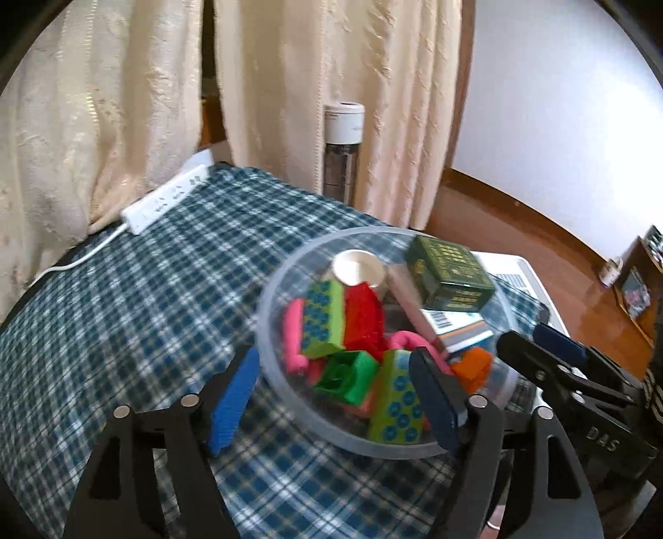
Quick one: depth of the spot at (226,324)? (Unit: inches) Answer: 8.7 inches.
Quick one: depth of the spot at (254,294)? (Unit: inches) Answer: 9.7 inches.
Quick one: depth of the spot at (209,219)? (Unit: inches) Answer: 13.5 inches.
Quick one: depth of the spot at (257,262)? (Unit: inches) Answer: 10.9 inches.
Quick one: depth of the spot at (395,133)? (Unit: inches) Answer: 35.7 inches.
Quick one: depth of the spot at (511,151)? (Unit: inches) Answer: 65.5 inches.
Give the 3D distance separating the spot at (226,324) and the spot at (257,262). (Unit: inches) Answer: 3.3 inches.
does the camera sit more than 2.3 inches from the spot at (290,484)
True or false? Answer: True.
